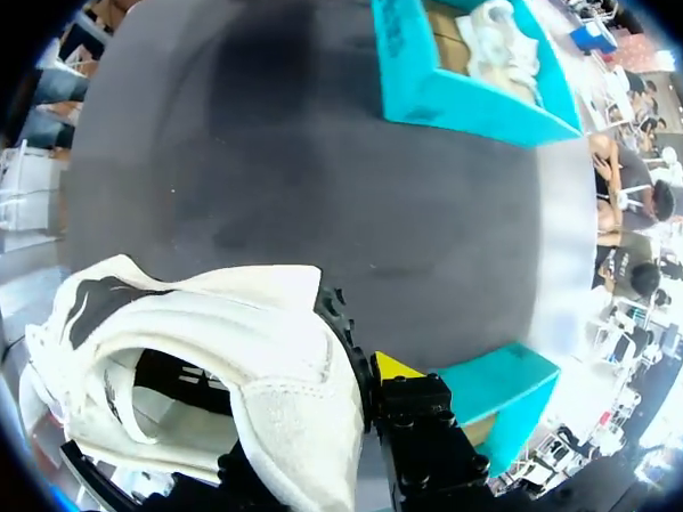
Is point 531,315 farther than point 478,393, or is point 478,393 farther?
point 531,315

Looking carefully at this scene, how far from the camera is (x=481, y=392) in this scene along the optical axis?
0.280 meters

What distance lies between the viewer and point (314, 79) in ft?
0.895

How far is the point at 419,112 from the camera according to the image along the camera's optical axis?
9.97 inches

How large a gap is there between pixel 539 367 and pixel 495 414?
0.812 feet

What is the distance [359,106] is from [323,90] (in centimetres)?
5.7

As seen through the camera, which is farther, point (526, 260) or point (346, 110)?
point (526, 260)

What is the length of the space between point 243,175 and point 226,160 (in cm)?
3.5

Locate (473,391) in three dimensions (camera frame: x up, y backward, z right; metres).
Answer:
(-0.211, -0.288, 0.204)

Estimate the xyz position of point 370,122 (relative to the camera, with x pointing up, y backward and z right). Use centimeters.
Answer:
(18.4, -29.3, 3.7)

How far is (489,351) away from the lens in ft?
1.260

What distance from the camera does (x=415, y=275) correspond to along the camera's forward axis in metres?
0.335

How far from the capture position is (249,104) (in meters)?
0.268

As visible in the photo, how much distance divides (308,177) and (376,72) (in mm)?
198

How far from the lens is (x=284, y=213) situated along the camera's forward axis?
0.299m

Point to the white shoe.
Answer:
(201, 350)

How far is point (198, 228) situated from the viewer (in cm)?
28.6

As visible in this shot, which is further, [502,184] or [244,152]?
[502,184]
